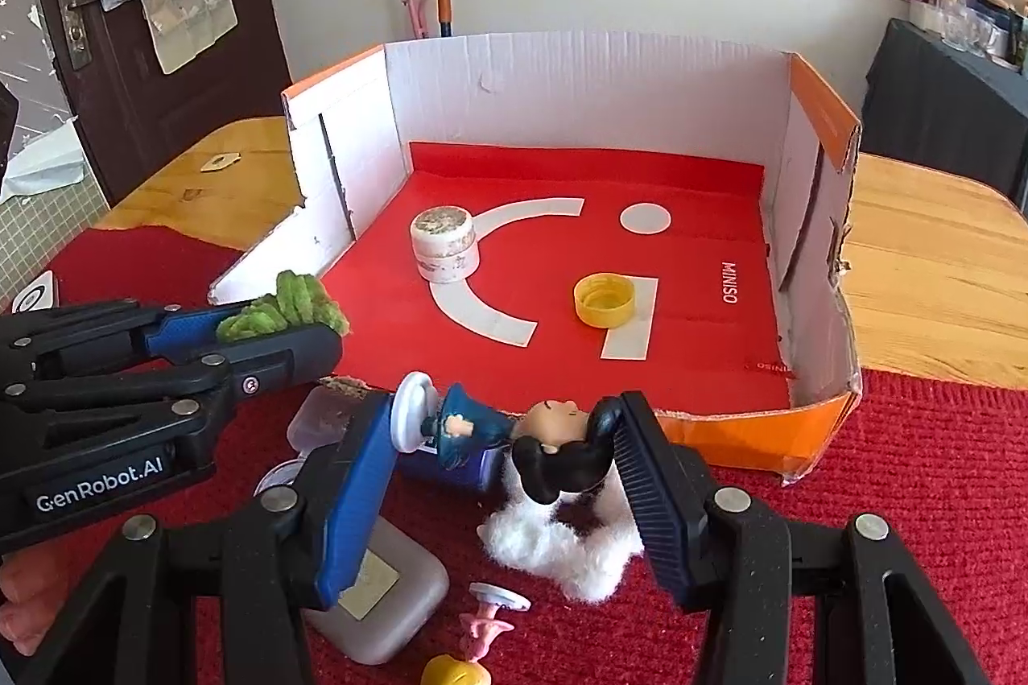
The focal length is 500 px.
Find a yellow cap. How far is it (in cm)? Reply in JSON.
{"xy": [604, 299], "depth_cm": 24.8}
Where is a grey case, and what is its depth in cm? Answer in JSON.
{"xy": [394, 600], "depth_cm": 13.2}
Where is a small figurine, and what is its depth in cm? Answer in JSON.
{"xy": [482, 427], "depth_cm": 11.0}
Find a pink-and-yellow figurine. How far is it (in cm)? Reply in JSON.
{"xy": [466, 656], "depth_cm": 12.2}
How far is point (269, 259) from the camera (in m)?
0.250
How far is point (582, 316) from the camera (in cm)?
23.7
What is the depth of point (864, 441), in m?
0.165
